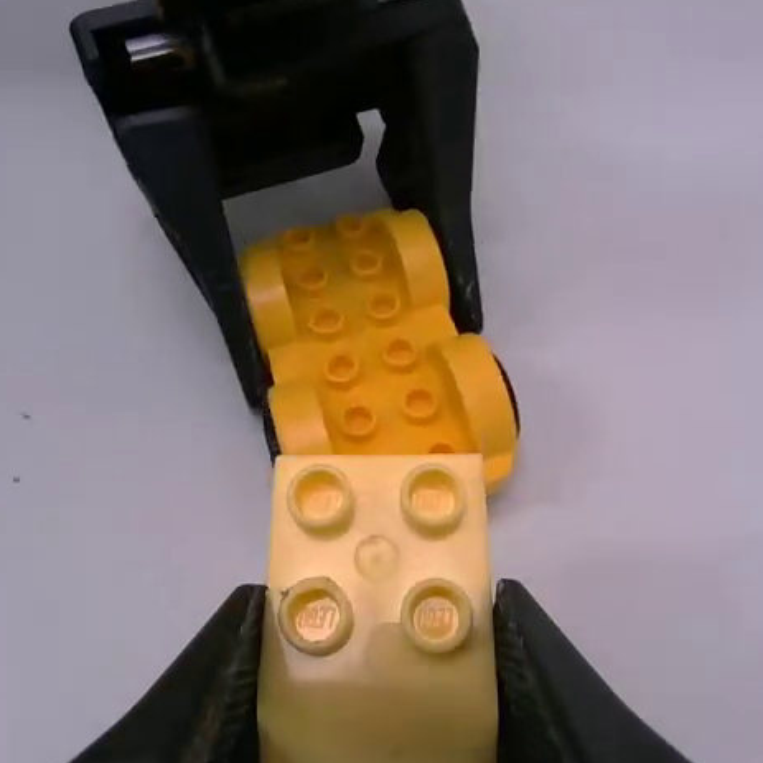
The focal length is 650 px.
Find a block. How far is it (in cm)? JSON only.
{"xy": [378, 679], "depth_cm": 8.3}
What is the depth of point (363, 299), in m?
0.177
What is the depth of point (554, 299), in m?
0.207
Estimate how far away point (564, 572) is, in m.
0.160
